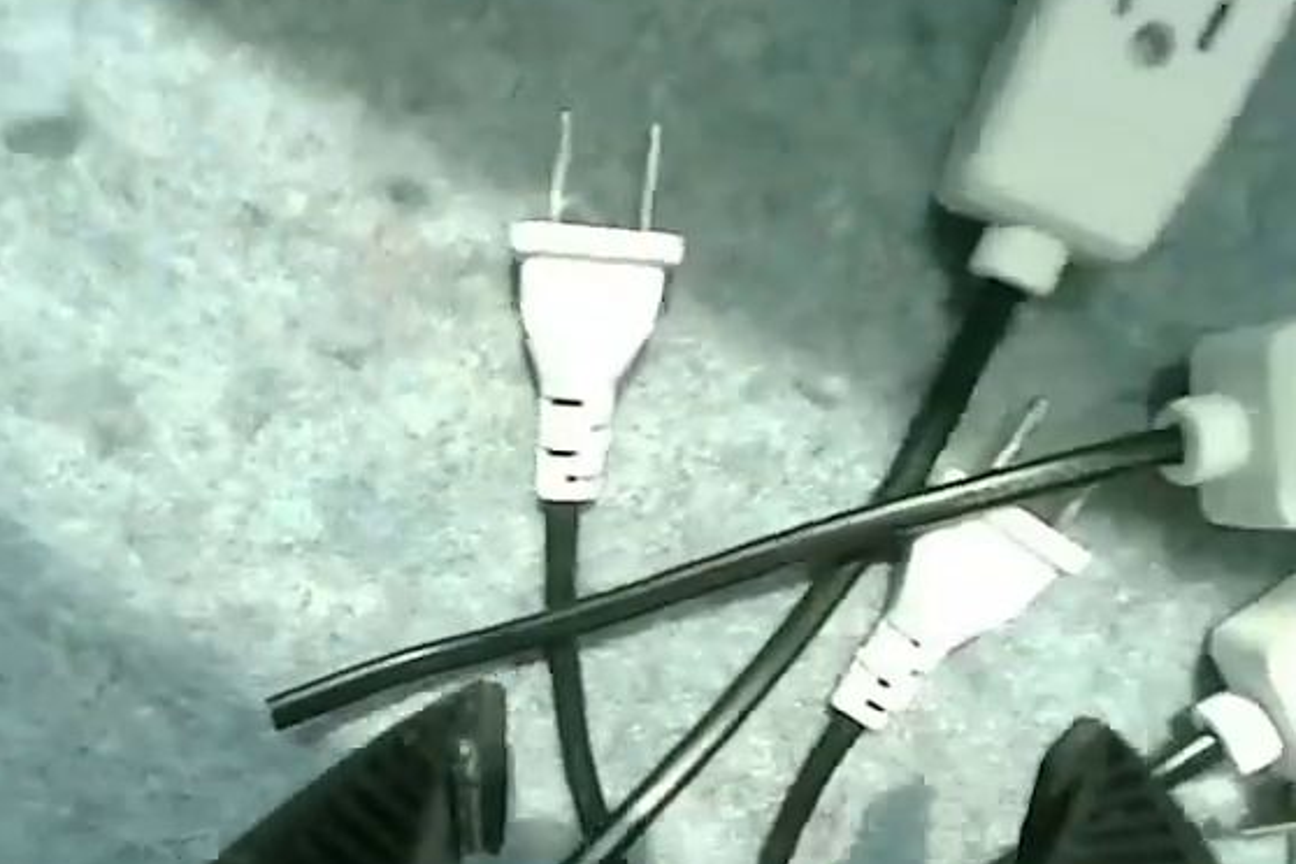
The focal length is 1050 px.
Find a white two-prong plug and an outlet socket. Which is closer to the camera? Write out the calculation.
White two-prong plug: at (588, 317), depth ≈ 15.3 cm
Outlet socket: at (1111, 87), depth ≈ 13.0 cm
Depths: 13.0 < 15.3
Closer: outlet socket
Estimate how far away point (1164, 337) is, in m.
0.16
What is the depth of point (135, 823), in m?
0.16
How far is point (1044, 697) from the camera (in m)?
0.16
